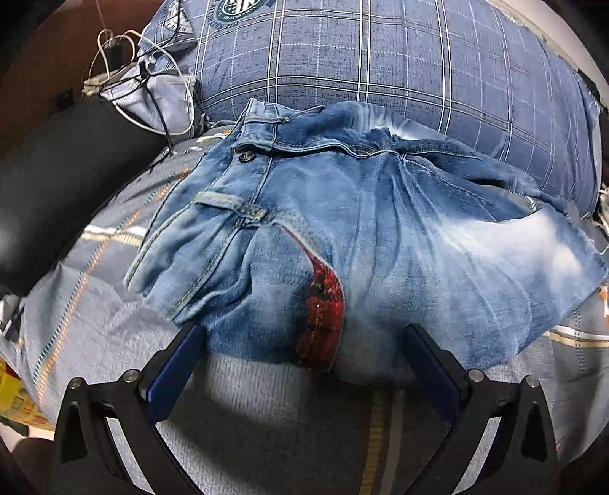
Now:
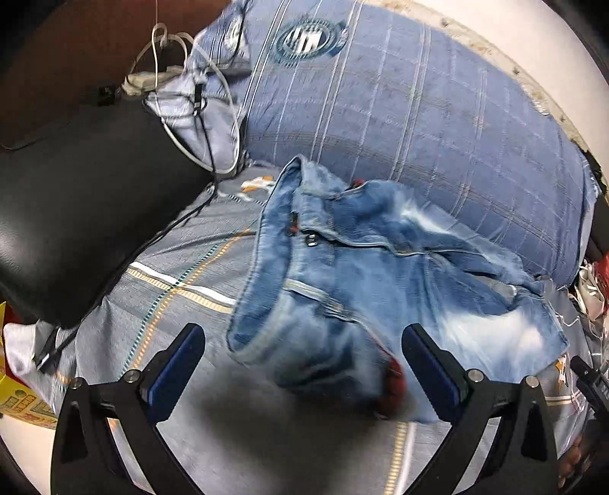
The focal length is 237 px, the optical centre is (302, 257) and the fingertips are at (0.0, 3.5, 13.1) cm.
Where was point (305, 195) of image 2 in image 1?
[248, 124]
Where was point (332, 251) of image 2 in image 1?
[271, 163]
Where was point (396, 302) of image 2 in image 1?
[355, 202]
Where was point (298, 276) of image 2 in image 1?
[216, 188]
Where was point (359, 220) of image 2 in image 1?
[311, 134]
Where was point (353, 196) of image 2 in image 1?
[304, 115]
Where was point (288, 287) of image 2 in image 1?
[195, 200]
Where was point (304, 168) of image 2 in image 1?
[252, 104]
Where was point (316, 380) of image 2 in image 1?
[214, 314]
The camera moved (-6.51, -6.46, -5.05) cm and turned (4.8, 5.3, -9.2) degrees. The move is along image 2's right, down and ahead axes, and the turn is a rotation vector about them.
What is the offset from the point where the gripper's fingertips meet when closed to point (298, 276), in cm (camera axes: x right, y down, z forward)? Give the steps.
Same point in image 1: (216, 188)
Lens distortion: small
With the camera's turn undone = (216, 188) rotated by (-4.8, -5.3, 9.2) degrees = (204, 192)
Disparity in x = 204 - 298 = -94 px
Pixels from centre = 204 - 302 = -98 px
Depth = (focal length * move right - pixels from centre * move ahead) / disparity = (237 * (-6.51) - (-98) * (-5.05)) / (-94) = (-1542.87 - 494.9) / (-94) = -2037.77 / (-94) = 21.7 cm
Right of the camera = (x - centre x) * depth / focal length = (298 - 302) * 21.7 / 237 = -0.4 cm
Down from the camera = (y - centre y) * depth / focal length = (276 - 257) * 21.7 / 237 = 1.7 cm
From the fingertips = (right, down, depth) - fingertips = (-0.4, 1.7, 21.7) - (0.0, 3.5, 13.1) = (-0.4, -1.8, 8.6) cm
Would the fingertips close on that exact spot? no
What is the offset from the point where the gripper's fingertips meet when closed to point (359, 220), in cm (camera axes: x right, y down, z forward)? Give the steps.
Same point in image 1: (311, 134)
Lens distortion: too large to triangulate
Depth by eye ≈ 28.9 cm
Right of the camera ≈ 7.1 cm
Down from the camera ≈ -4.6 cm
From the fingertips = (right, down, depth) - fingertips = (7.1, -4.6, 28.9) - (0.0, 3.5, 13.1) = (7.1, -8.1, 15.8) cm
Would the fingertips close on that exact spot? no
